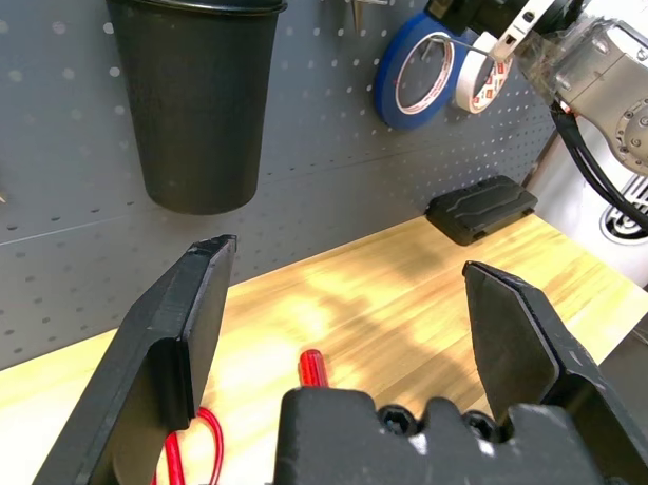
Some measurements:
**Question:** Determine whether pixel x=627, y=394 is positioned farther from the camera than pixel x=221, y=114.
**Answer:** Yes

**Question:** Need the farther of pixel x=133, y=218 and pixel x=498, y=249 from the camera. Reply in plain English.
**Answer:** Looks like pixel x=498, y=249.

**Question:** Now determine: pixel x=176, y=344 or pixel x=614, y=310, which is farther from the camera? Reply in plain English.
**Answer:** The more distant is pixel x=614, y=310.

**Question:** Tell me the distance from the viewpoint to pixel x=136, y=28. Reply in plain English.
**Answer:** I'd say 16.0 cm.

